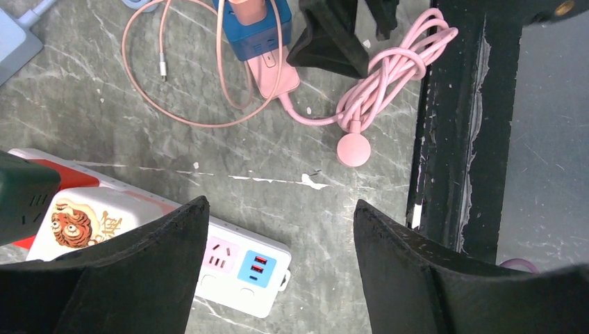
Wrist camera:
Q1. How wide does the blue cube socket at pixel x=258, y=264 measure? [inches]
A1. about 1.3 in

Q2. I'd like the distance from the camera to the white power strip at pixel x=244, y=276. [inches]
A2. about 12.5 in

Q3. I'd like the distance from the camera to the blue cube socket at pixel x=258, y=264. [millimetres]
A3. about 318 mm

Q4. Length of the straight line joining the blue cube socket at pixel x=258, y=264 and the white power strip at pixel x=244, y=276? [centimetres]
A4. about 2.0 cm

